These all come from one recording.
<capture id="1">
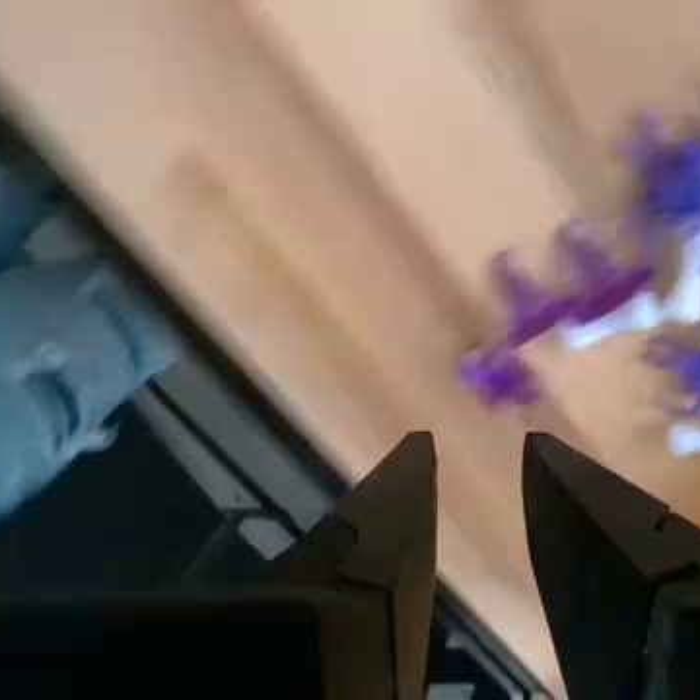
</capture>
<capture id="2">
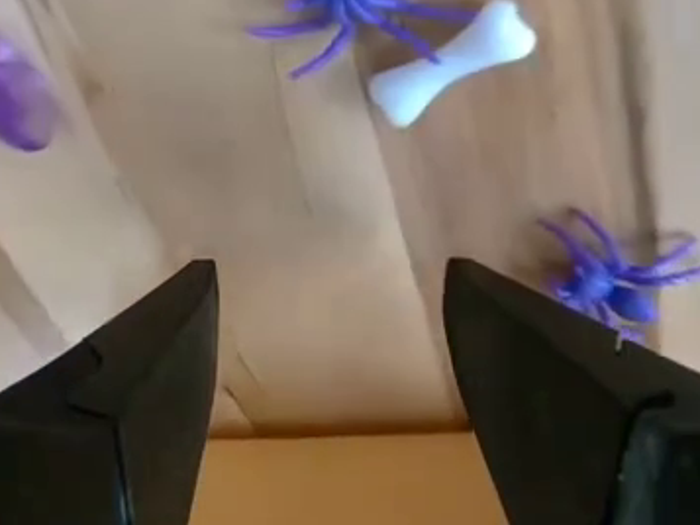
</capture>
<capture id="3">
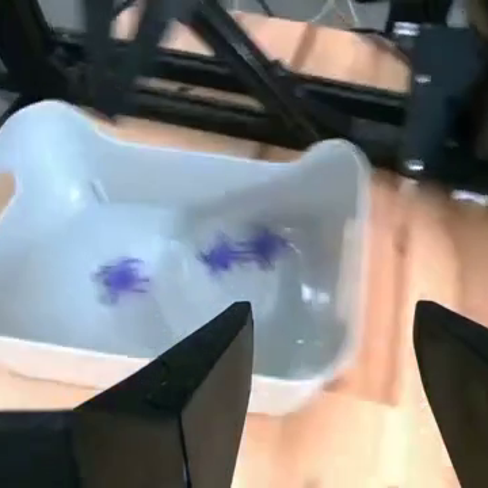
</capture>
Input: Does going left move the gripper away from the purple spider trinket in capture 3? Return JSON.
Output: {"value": false}
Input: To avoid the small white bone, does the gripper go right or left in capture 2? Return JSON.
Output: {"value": "left"}
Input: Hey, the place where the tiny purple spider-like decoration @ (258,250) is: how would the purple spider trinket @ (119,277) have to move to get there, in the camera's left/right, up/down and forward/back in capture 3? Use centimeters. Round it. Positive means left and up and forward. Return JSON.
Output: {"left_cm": -9, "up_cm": 2, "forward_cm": 1}
